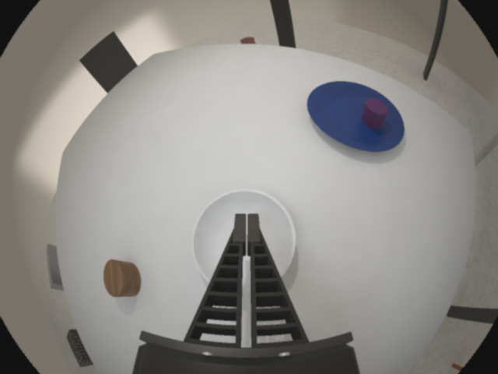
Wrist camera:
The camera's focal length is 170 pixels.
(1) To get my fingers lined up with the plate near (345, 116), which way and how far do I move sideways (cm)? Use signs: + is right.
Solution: +15.3
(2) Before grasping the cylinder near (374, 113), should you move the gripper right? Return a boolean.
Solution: True
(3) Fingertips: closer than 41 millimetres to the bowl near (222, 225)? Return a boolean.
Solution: False
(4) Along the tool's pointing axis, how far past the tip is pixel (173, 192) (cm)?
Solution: 9.2
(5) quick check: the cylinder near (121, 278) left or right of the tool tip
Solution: left
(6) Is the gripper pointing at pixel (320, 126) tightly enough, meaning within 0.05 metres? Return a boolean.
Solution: False
